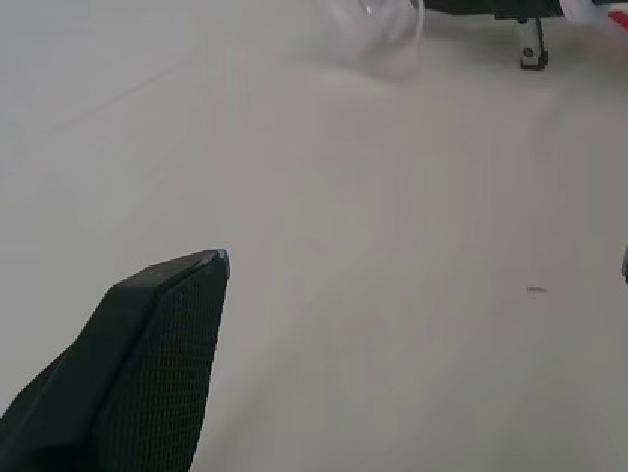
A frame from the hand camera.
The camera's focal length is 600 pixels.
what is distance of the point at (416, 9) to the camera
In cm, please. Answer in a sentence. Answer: The point at (416, 9) is at a depth of 30.5 centimeters.
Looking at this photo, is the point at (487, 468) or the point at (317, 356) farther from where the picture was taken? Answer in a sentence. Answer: As for the point at (487, 468) and the point at (317, 356), the farther away is the point at (317, 356).
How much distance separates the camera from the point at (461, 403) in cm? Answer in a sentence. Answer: Looking through the camera, the point at (461, 403) is about 16.3 centimeters away.
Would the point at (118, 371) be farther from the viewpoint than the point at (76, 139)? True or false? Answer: false
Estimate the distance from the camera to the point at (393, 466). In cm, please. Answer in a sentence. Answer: The photo places the point at (393, 466) at a depth of 15.1 centimeters.
